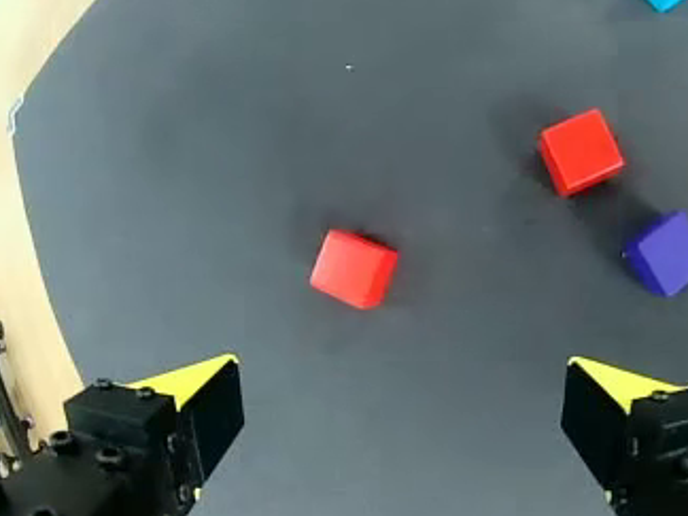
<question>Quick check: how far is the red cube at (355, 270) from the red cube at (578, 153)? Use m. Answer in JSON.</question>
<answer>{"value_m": 0.117}</answer>
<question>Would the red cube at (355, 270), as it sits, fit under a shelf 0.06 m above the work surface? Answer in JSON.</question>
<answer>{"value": true}</answer>
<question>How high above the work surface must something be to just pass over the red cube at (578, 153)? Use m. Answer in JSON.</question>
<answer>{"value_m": 0.029}</answer>
